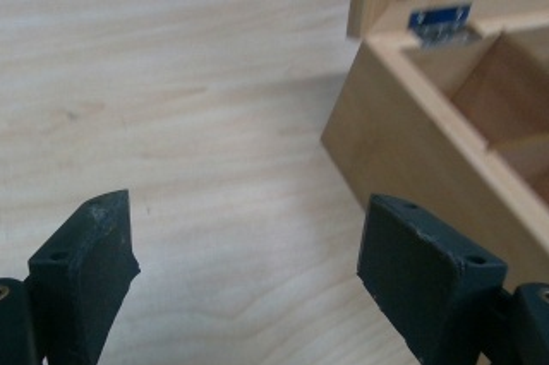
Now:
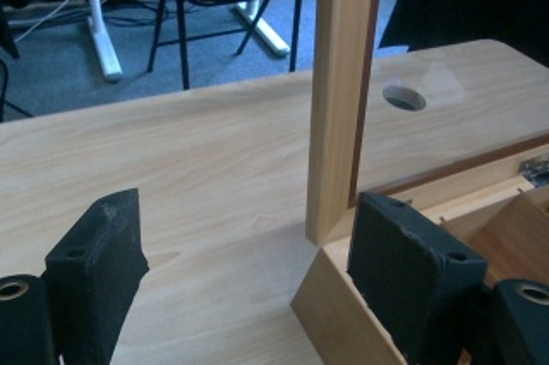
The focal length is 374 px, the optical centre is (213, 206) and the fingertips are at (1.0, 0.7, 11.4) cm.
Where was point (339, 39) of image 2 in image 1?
out of view
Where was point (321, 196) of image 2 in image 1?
out of view
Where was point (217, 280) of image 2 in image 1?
[244, 112]
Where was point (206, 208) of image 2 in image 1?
[237, 54]
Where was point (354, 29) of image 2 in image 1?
out of view
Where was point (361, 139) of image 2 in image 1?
out of view
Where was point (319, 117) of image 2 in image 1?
out of view
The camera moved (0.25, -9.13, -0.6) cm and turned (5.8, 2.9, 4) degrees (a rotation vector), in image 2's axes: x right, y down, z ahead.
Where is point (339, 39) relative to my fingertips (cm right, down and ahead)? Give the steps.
In image 1: out of view, so can't triangulate
Estimated depth ≈ 15.8 cm
Right of the camera = (x − centre x) × depth ÷ focal length = (339 − 213) × 15.8 ÷ 374 = 5.3 cm
Down from the camera = (y − centre y) × depth ÷ focal length = (39 − 206) × 15.8 ÷ 374 = -7.1 cm
From the fingertips = (right, down, depth) − fingertips = (5.3, -7.1, 15.8) − (1.0, 0.7, 11.4) = (4.3, -7.8, 4.4) cm
Would closing now pinch that exact spot? no
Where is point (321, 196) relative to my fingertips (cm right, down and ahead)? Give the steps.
In image 1: out of view, so can't triangulate
Estimated depth ≈ 19.1 cm
Right of the camera = (x − centre x) × depth ÷ focal length = (321 − 213) × 19.1 ÷ 374 = 5.5 cm
Down from the camera = (y − centre y) × depth ÷ focal length = (196 − 206) × 19.1 ÷ 374 = -0.5 cm
From the fingertips = (right, down, depth) − fingertips = (5.5, -0.5, 19.1) − (1.0, 0.7, 11.4) = (4.5, -1.2, 7.7) cm
Would closing now pinch that exact spot? no
